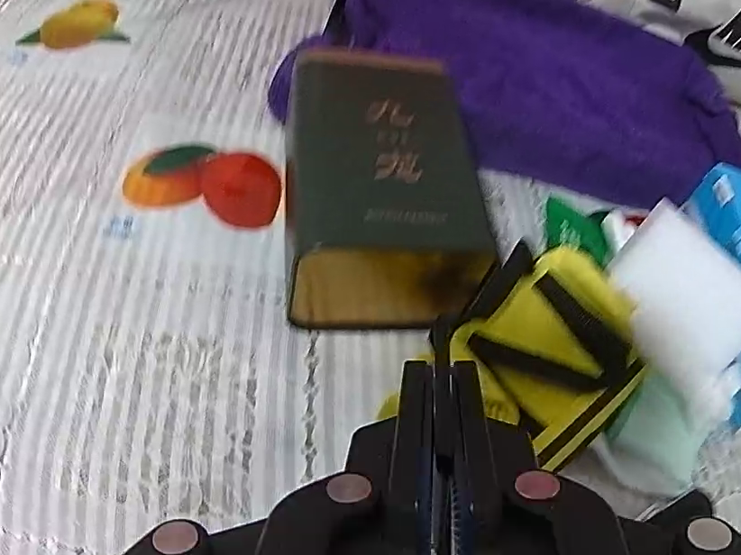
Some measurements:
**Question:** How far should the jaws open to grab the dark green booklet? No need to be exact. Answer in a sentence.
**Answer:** The real-world width of the dark green booklet is close to 77 mm.

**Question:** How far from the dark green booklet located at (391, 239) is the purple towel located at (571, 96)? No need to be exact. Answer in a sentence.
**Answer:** The distance from the purple towel located at (571, 96) to the dark green booklet located at (391, 239) is 261 mm.

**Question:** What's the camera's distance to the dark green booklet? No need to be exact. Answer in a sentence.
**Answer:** The depth at the dark green booklet is 196 mm.

